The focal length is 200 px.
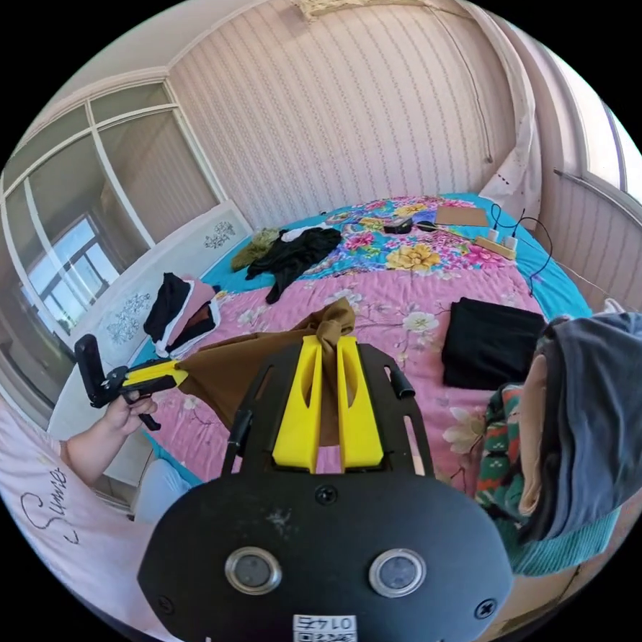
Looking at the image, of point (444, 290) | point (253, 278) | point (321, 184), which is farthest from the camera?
point (321, 184)

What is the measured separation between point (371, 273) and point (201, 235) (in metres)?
1.38

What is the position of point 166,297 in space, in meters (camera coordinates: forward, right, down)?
(0.635, -0.579, -0.097)

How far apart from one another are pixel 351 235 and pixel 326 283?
0.40 metres

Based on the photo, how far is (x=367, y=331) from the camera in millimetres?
494

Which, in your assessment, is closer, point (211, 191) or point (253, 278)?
point (253, 278)

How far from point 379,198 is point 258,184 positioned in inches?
39.25

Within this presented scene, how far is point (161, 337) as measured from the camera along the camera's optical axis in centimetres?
62.4

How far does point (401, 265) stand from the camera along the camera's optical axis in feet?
2.15

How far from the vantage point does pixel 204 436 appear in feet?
1.41

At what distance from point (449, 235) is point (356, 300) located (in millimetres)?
535

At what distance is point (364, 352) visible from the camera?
0.10 meters

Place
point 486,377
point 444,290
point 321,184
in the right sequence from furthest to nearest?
point 321,184 → point 444,290 → point 486,377

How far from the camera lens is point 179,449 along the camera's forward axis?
426mm

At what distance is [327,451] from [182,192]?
245.8 cm

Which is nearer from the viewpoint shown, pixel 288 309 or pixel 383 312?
pixel 383 312

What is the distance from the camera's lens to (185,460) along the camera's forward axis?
398mm

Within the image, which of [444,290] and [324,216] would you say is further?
[324,216]

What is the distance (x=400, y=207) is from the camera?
3.545 feet

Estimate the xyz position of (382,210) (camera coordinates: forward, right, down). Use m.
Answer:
(1.121, 0.374, -0.687)

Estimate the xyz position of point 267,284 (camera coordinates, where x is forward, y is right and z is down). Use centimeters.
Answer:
(89.2, -24.1, -16.4)

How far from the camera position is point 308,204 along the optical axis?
4.950 ft

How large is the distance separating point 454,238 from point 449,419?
28.52 inches
